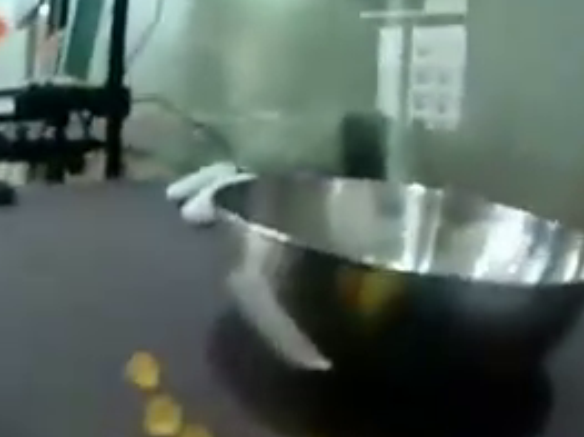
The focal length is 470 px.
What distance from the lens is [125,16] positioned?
0.860 metres

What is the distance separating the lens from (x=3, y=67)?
9.470ft

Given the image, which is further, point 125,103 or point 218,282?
point 125,103

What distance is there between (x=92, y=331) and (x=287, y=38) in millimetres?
765

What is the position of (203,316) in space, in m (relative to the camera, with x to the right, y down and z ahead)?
(-0.057, 0.064, 0.296)

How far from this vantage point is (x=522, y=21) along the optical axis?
20.17 inches

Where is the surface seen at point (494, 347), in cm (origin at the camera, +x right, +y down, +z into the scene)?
(7.2, 4.2, 14.8)

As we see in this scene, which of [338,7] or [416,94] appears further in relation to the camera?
[338,7]

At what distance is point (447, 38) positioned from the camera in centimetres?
61.0

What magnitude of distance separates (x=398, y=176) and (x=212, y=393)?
571 millimetres

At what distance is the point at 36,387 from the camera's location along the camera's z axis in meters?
0.186

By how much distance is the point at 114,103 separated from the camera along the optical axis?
88.4 centimetres

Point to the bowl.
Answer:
(411,271)

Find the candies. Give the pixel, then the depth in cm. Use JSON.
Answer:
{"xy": [160, 415], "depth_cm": 18.5}

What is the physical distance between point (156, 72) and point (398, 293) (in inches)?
52.27

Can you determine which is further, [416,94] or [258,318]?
[416,94]

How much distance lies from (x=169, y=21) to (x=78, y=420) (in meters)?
1.273

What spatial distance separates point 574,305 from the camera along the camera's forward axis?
15.3 cm

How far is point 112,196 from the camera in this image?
25.20 inches
